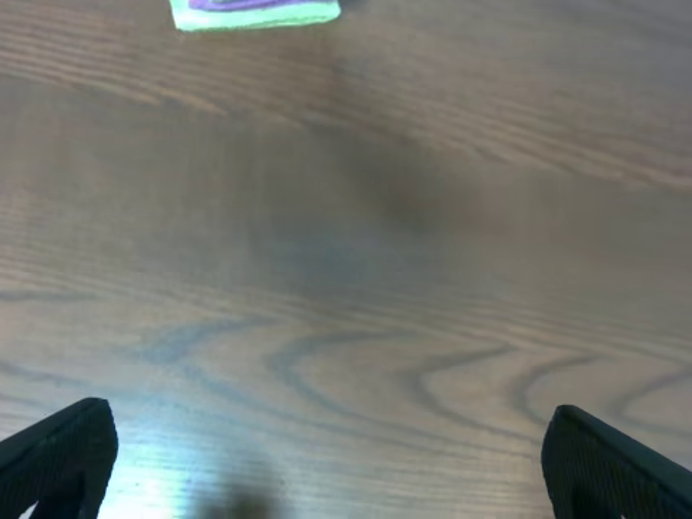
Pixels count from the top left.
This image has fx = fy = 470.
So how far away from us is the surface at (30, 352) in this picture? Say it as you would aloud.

fourteen inches

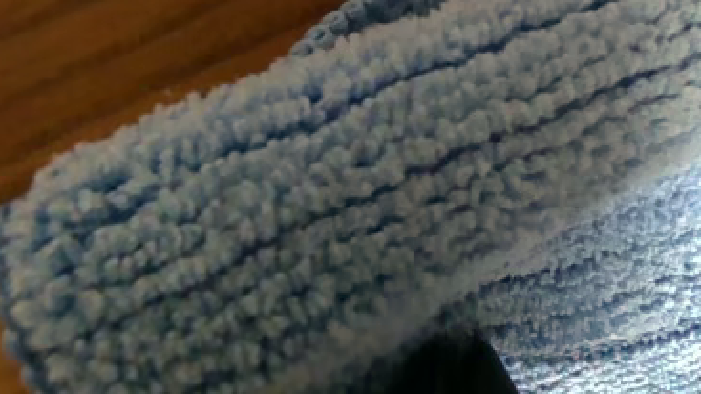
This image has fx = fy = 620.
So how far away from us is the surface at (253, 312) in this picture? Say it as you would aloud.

three inches

